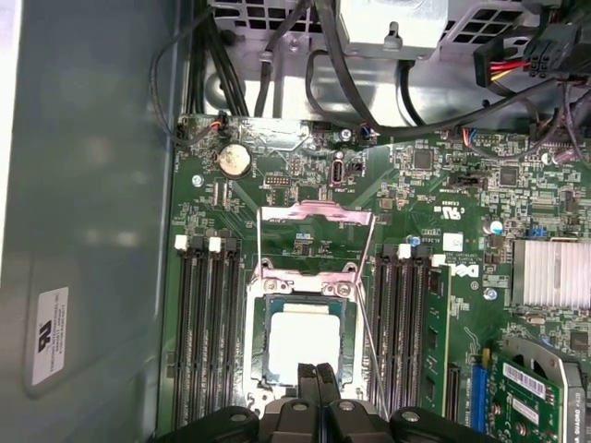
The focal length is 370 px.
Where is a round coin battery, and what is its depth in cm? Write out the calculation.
Location: (235, 160)
Opposite edges: (227, 145), (242, 176)
Apparent size = √((242 - 227)² + (176 - 145)²) = 34 px
Real size ≈ 2.2 cm
Depth = focal length × real size / apparent size = 370 × 2.2 / 34 = 23.9 cm
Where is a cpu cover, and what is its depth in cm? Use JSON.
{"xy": [314, 210], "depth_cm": 23.6}
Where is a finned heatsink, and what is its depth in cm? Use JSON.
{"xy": [553, 271], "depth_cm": 23.0}
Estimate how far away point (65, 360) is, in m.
0.133
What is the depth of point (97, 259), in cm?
15.2
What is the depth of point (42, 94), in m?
0.105
